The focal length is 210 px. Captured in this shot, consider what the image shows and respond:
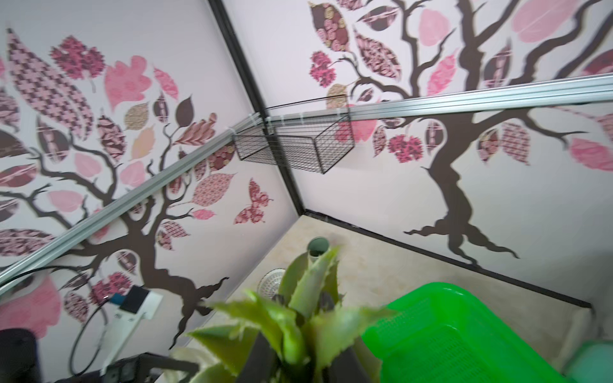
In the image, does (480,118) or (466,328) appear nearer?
(480,118)

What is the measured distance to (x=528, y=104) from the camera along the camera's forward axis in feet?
1.108

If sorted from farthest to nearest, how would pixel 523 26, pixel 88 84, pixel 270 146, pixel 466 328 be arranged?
pixel 270 146
pixel 88 84
pixel 466 328
pixel 523 26

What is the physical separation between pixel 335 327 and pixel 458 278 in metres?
0.657

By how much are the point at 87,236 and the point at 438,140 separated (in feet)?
2.831

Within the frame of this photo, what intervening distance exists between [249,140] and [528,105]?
0.687 meters

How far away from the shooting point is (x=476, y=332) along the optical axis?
1.388ft

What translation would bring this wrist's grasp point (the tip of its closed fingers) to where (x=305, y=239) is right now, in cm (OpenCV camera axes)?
(2.5, 15.2, 74.9)

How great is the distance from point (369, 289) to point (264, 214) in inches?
18.47

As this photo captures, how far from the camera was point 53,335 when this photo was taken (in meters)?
0.508

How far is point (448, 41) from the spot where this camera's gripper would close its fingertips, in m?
0.473

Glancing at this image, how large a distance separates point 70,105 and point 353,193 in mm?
773

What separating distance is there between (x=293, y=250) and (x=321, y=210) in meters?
0.206

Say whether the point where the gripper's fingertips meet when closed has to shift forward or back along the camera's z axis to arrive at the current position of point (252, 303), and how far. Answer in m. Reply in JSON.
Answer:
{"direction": "back", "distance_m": 0.017}

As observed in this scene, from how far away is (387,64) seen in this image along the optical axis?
0.452m

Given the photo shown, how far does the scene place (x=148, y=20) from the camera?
54.7 cm

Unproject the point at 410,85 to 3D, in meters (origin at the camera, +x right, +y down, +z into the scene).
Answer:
(0.232, -0.192, 0.446)

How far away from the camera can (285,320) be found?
0.232ft

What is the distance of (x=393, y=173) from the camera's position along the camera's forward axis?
0.604m

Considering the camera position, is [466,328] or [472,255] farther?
[472,255]

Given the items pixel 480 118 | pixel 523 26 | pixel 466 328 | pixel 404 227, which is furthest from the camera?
pixel 404 227

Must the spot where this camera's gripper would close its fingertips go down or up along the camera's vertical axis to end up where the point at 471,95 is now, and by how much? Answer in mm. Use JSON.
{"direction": "up", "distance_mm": 196}

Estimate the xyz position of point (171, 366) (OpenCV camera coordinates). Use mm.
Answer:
(-169, 227, 286)

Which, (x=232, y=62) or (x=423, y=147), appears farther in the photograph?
(x=232, y=62)

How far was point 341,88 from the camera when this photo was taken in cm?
54.8

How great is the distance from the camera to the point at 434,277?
0.574 meters

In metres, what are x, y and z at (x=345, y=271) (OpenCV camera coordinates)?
(0.147, 0.258, 0.676)
